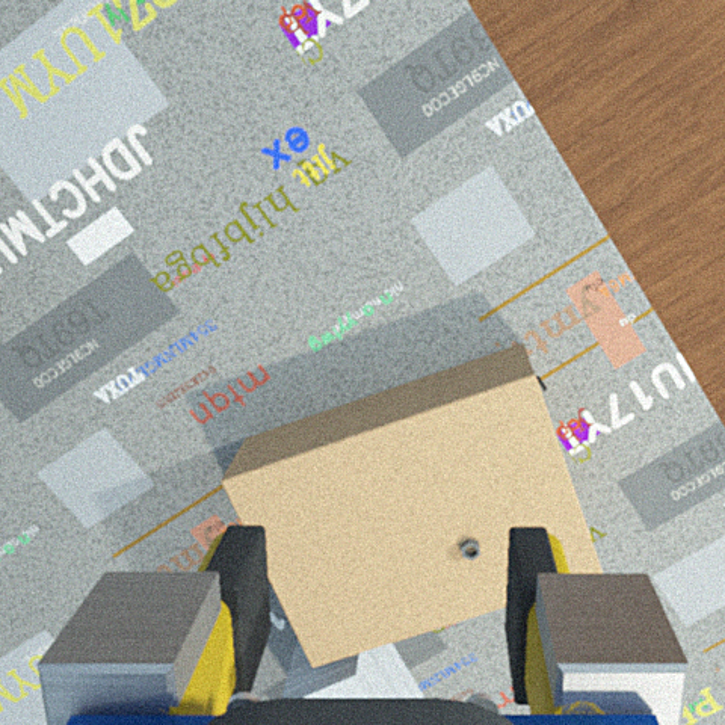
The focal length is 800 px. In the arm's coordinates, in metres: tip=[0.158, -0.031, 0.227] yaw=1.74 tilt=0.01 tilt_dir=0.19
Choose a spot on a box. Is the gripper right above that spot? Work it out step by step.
Box: pixel (407, 503)
Where the gripper would land: (418, 296)
Error right in the image ≈ -0.003 m
Error up in the image ≈ -0.097 m
Image right, in the arm's axes = (cos(yaw), sin(yaw)) = (cos(1.74), sin(1.74)) = (-0.168, 0.986)
Image up, in the arm's axes = (-sin(yaw), cos(yaw)) = (-0.986, -0.168)
Move = error right * image right + error up * image up = -0.003 * (-0.168, 0.986) + (-0.097) * (-0.986, -0.168) = (0.096, 0.013) m
Goal = tip + move = (0.158, -0.031) + (0.096, 0.013) = (0.254, -0.018) m
Length of the move = sqrt(0.096^2 + 0.013^2) = 0.097 m
Lined up (within 0.02 m)? 0.097 >= 0.02, so no
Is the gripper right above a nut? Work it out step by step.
Nut: pixel (470, 544)
Where the gripper would land: (418, 296)
Error right in the image ≈ 0.030 m
Error up in the image ≈ -0.117 m
Image right, in the arm's axes = (cos(yaw), sin(yaw)) = (cos(1.74), sin(1.74)) = (-0.168, 0.986)
Image up, in the arm's axes = (-sin(yaw), cos(yaw)) = (-0.986, -0.168)
Move = error right * image right + error up * image up = 0.030 * (-0.168, 0.986) + (-0.117) * (-0.986, -0.168) = (0.110, 0.049) m
Goal = tip + move = (0.158, -0.031) + (0.110, 0.049) = (0.268, 0.018) m
Length of the move = sqrt(0.110^2 + 0.049^2) = 0.120 m
Lined up (within 0.02 m)? 0.120 >= 0.02, so no
